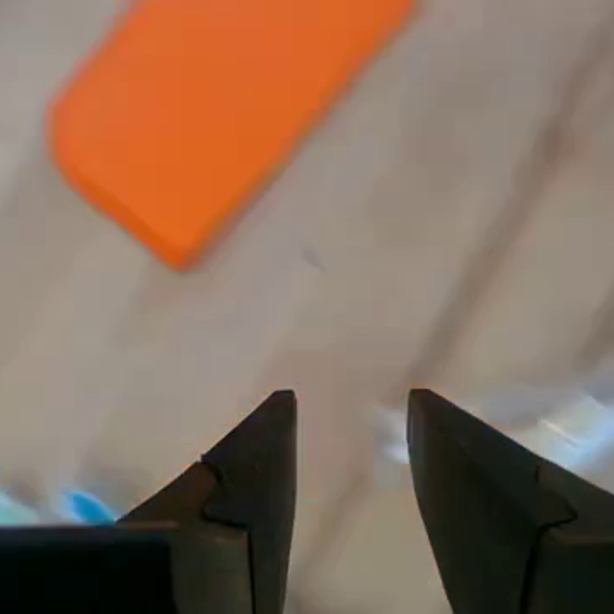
Please estimate how far the orange sheet at (x=191, y=104) lies ahead of the gripper tips along its pointing axis.
Approximately 14.8 centimeters.

The orange sheet at (x=191, y=104): lateral and vertical shift needed to align the TCP?
Go 5.4 centimeters left and 5.8 centimeters up.

